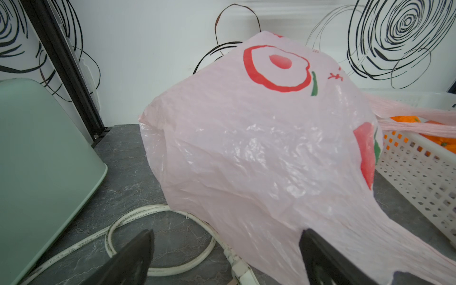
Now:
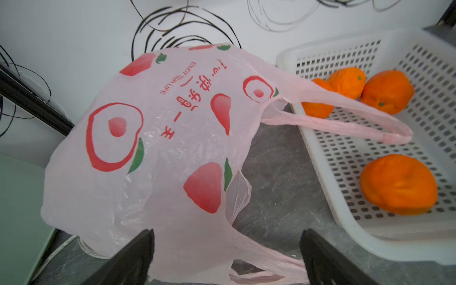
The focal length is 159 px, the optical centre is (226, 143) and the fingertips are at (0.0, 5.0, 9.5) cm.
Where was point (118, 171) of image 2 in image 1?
[296, 93]
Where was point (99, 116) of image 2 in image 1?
[257, 51]
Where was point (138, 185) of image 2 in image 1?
[326, 108]
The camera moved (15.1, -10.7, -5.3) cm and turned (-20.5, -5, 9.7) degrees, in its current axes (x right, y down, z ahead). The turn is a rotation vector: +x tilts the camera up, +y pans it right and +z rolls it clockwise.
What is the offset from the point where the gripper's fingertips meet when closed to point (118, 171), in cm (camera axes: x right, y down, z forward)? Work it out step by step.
In image 1: (296, 93)
Lens distortion: small
Without the rotation = (296, 93) rotated by (20.5, 5, -9.7) degrees = (314, -3)
Shift in x = 314 - 118 = 196 px
Pixels from centre = 314 - 226 = 88 px
Depth = (focal length * move right - pixels from centre * move ahead) / shift = (159 * 15.1 - 88 * (-5.3)) / 196 = (2400.9 - (-466.4)) / 196 = 2867.3 / 196 = 14.6 cm
Right of the camera ~ -9.9 cm
Down from the camera ~ 2.4 cm
From the fingertips = (right, down, depth) - fingertips = (-9.9, 2.4, 14.6) - (0.0, 5.0, 9.5) = (-9.9, -2.6, 5.1) cm
Between the fingers? no
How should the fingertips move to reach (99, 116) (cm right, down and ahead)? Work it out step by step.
In image 1: (257, 51)
Lens distortion: small
Without the rotation = (257, 51) rotated by (20.5, 5, -9.7) degrees = (258, -62)
Shift in y = -62 - 116 = -178 px
Pixels from centre = -62 - 143 = -205 px
Depth = (focal length * move down - pixels from centre * move ahead) / shift = (159 * (-10.7) - (-205) * (-5.3)) / (-178) = (-1701.3 - 1086.5) / (-178) = -2787.8 / (-178) = 15.7 cm
Right of the camera ~ -12.5 cm
Down from the camera ~ -2.5 cm
From the fingertips = (right, down, depth) - fingertips = (-12.5, -2.5, 15.7) - (0.0, 5.0, 9.5) = (-12.5, -7.5, 6.2) cm
Between the fingers? no
